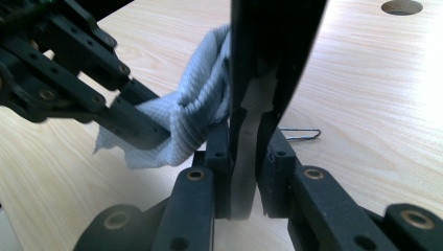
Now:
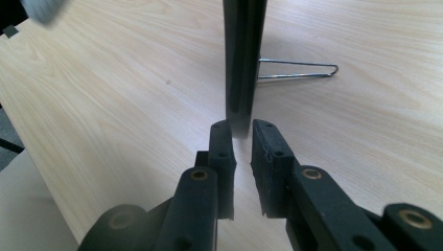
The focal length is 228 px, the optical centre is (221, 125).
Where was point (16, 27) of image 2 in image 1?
hidden
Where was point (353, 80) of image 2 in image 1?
[334, 140]
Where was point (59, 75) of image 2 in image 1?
[46, 131]
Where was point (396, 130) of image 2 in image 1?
[377, 192]
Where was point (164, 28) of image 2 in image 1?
[154, 83]
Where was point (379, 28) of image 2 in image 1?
[353, 90]
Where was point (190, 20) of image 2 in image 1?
[179, 76]
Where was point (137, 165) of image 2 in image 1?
hidden
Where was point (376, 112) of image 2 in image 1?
[358, 173]
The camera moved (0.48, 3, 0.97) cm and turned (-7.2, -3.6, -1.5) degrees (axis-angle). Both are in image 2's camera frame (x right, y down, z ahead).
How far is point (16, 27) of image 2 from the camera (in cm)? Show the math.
Same point in image 1: hidden, so can't triangulate
Depth ≈ 42.6 cm
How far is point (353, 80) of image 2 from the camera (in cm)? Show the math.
Same point in image 1: (334, 140)
Lens distortion: small
Corrected for the turn = (334, 140) rotated by (7.2, 3.6, 1.5) degrees = (352, 115)
Shift in y = 115 − 80 = 35 px
Pixels from centre = 115 − 125 = -10 px
Depth = (focal length × move down − pixels from centre × move ahead) / shift = (228 × 3 − (-10) × 0.97) / 35 = (684 − (-9.7)) / 35 = 693.7 / 35 = 19.8 cm
